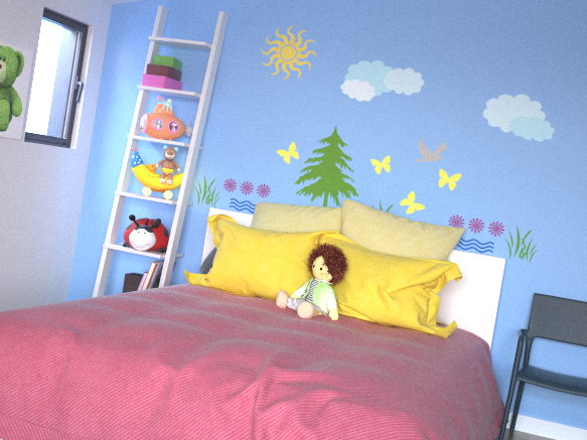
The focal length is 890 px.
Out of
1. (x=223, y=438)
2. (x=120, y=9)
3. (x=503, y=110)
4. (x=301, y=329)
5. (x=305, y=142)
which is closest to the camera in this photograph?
(x=223, y=438)

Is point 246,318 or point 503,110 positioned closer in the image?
point 246,318

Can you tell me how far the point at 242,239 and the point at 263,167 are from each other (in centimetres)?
74

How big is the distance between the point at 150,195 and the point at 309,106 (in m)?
0.98

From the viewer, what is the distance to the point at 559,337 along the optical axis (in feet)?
13.8

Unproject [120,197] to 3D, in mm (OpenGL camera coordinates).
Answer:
(-927, 119, -4733)

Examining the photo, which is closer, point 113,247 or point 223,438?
point 223,438

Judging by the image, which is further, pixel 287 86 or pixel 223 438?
pixel 287 86

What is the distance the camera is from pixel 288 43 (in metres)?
4.71

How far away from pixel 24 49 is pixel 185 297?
5.10ft

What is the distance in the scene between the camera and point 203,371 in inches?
104

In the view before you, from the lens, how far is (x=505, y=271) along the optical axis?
14.4ft

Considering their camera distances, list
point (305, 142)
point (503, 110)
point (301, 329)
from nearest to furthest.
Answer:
point (301, 329) < point (503, 110) < point (305, 142)

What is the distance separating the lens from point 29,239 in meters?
4.63

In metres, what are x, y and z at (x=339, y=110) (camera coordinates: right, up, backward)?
(0.24, 0.57, -4.62)

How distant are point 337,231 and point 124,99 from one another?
1630 mm

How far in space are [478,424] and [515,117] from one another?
1703 millimetres

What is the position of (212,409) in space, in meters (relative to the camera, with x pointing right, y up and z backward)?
(-0.23, -0.53, -2.50)

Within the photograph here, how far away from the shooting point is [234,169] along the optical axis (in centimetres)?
479

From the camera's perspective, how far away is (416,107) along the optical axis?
4.51 metres

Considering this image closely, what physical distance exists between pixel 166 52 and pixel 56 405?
2724 millimetres

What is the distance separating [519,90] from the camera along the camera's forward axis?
4364 millimetres

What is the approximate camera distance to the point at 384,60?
4557 millimetres
